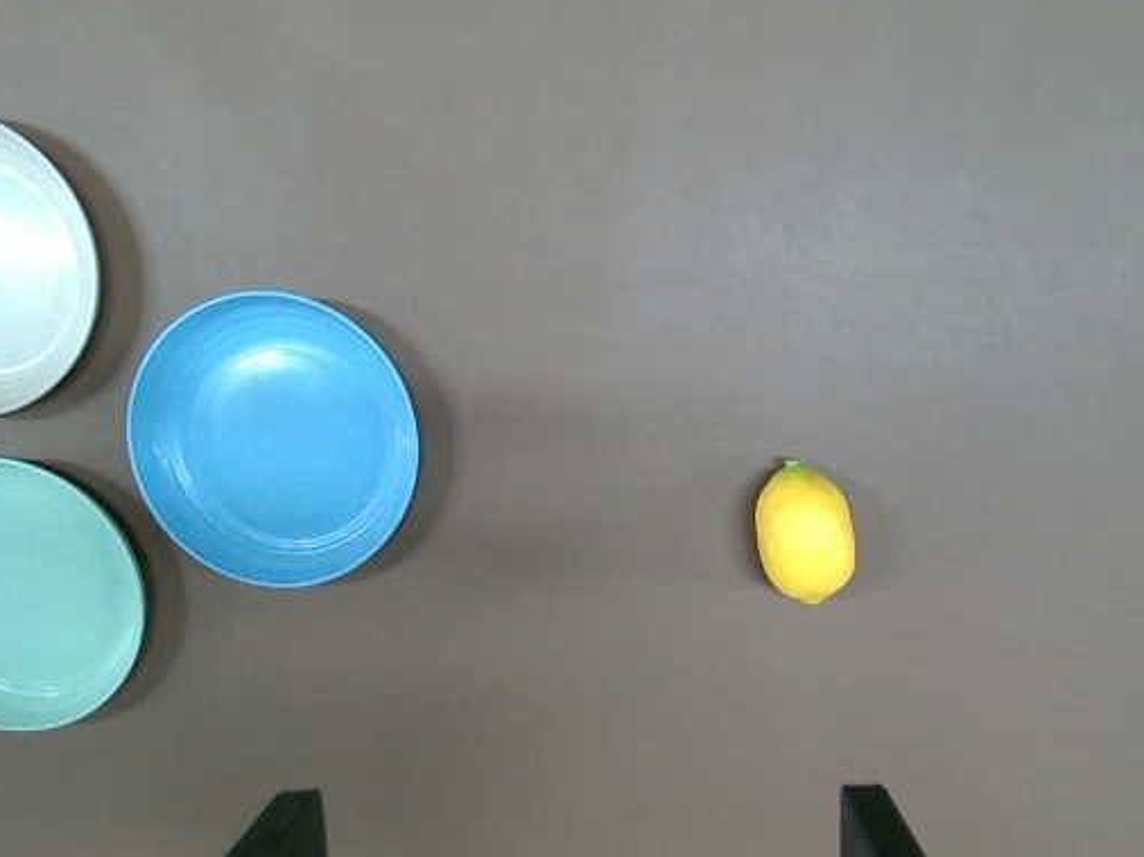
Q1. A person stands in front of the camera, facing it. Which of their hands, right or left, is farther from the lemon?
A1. right

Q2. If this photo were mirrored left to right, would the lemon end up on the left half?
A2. yes

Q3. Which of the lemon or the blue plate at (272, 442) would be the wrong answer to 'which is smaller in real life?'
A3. the blue plate

